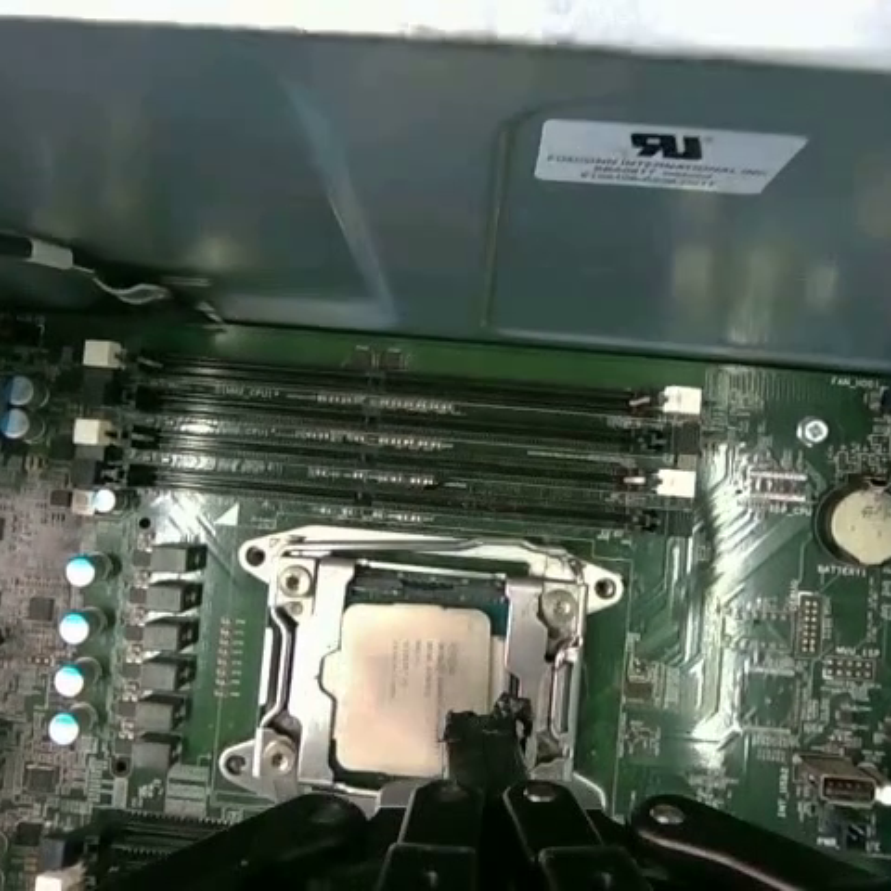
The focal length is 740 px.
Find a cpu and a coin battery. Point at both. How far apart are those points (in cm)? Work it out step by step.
Cpu: at (400, 682), depth ~ 19.0 cm
Coin battery: at (864, 524), depth ~ 19.0 cm
Gap in the image plane ~ 12.7 cm
Depth gap = 19.0 - 19.0 = 0.0 cm
Distance = sqrt(gap in the image plane**2 + depth gap**2) = sqrt(12.7**2 + 0.0**2) = 12.7 cm
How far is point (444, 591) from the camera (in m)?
0.20
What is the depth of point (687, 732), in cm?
19.5
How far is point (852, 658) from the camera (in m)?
0.19
